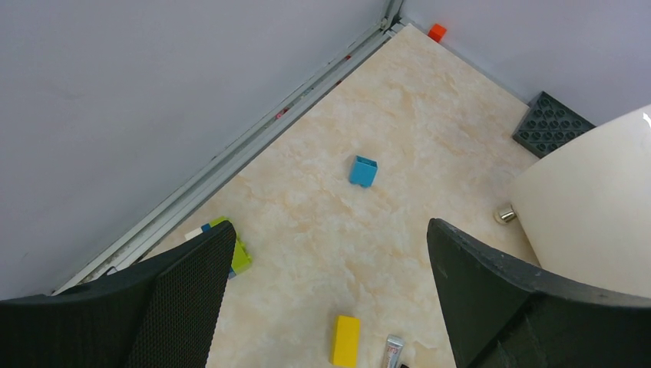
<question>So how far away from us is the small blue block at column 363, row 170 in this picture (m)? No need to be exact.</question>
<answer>Depth: 0.44 m.</answer>
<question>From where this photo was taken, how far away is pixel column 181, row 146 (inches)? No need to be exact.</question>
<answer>The camera is 16 in from pixel column 181, row 146.</answer>
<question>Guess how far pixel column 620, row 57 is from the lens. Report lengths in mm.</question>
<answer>Around 484 mm.</answer>
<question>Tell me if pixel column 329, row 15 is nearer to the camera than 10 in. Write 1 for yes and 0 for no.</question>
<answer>0</answer>
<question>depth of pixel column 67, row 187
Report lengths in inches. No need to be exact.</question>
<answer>Roughly 12 in.</answer>
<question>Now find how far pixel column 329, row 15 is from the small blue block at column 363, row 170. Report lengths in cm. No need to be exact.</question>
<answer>Around 24 cm.</answer>
